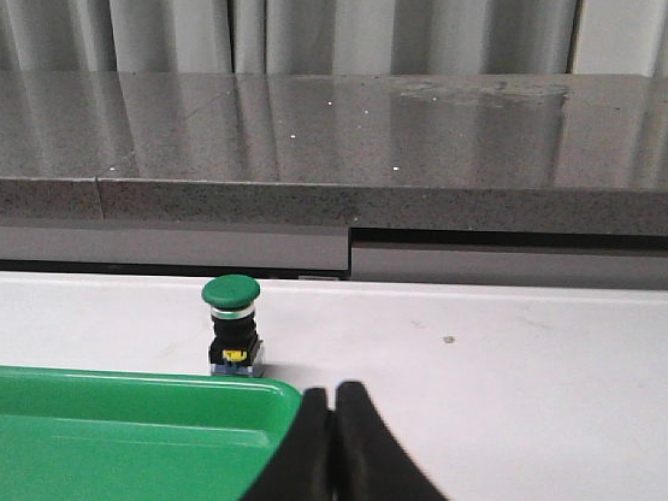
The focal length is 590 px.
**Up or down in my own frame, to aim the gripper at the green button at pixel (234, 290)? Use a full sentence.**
In the gripper's frame, the vertical direction toward the green button at pixel (234, 290) is down.

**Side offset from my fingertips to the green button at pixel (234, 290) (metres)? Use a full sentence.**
The lateral shift required before the jaws line up with the green button at pixel (234, 290) is 0.067 metres left.

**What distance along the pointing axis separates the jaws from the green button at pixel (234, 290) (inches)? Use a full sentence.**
For the fingertips to be even with the green button at pixel (234, 290), the arm must advance 10.2 inches.

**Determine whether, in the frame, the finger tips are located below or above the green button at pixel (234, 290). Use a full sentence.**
The finger tips appear below the green button at pixel (234, 290) in the frame.

